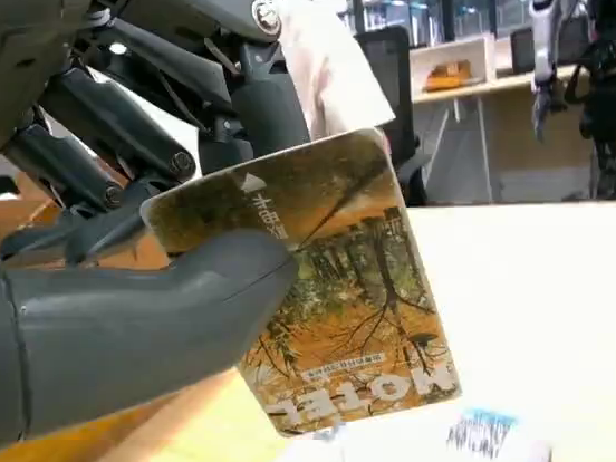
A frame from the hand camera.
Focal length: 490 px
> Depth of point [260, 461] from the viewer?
It's roughly 22 cm from the lens.
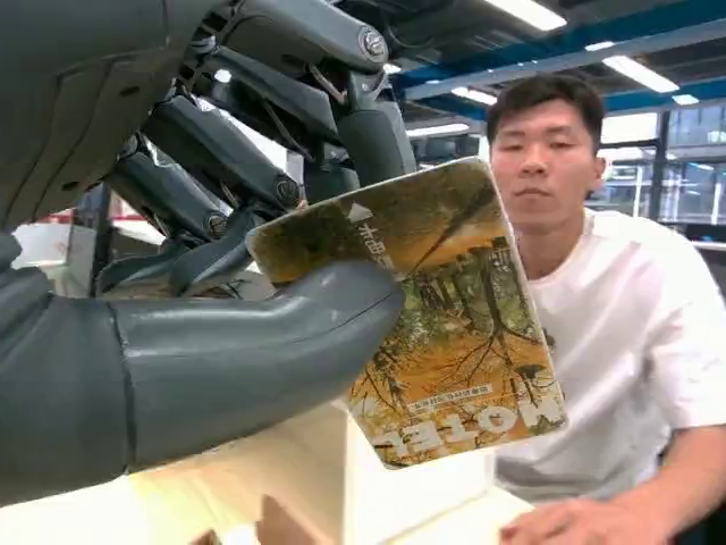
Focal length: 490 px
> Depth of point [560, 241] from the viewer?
It's roughly 77 cm from the lens.
